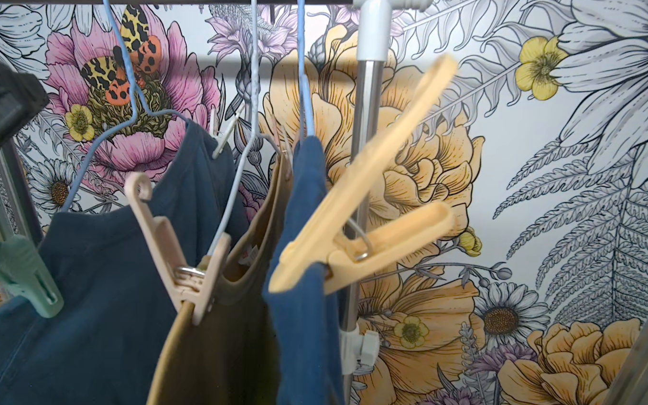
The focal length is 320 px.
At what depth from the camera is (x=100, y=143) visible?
55.4 centimetres

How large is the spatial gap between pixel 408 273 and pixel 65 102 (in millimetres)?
644

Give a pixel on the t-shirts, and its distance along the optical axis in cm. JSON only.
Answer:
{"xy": [83, 343], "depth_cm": 19.8}

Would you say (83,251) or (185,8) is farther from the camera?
(185,8)

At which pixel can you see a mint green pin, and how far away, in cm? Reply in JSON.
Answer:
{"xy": [17, 267], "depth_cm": 16.8}

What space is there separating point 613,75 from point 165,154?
63.6 centimetres

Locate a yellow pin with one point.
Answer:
(323, 225)

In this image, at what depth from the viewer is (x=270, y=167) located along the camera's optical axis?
520mm

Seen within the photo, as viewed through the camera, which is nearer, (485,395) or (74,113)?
(74,113)

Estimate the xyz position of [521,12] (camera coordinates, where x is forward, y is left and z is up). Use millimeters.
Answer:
(404, -233, 209)

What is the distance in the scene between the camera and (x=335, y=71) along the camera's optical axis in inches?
18.18

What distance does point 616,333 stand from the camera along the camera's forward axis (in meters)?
0.508

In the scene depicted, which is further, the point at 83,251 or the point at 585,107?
the point at 585,107

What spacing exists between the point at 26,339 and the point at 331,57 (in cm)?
42.5

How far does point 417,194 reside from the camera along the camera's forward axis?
1.616 feet

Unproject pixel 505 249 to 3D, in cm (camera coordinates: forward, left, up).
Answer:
(49.6, -27.4, -6.8)

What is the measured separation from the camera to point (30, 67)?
530 mm

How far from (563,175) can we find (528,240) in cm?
9.5

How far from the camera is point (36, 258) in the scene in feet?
0.580

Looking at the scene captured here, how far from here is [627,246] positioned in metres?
0.464
